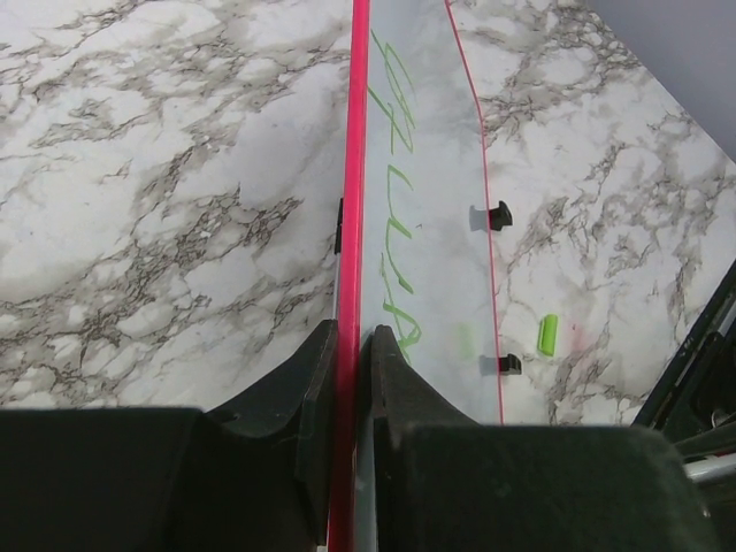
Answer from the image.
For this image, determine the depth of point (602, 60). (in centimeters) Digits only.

61.7

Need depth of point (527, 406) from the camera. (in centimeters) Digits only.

41.9

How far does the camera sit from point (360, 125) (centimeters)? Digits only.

15.8

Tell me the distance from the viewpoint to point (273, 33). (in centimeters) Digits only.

46.4

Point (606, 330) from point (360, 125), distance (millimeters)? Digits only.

419

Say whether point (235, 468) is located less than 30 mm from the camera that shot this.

No.

